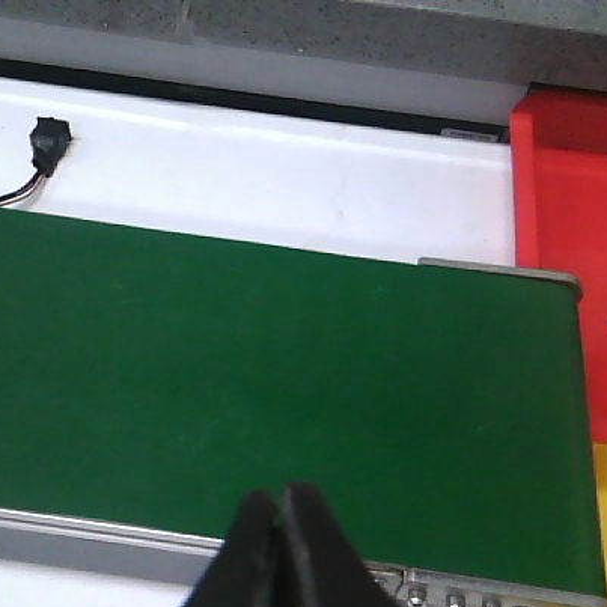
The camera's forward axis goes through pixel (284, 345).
Using the camera's axis convention (x right, y down, z forward), give the vector in meters that goes from the gripper's fingertips to the small black sensor.
Answer:
(-0.151, -0.161, 0.351)
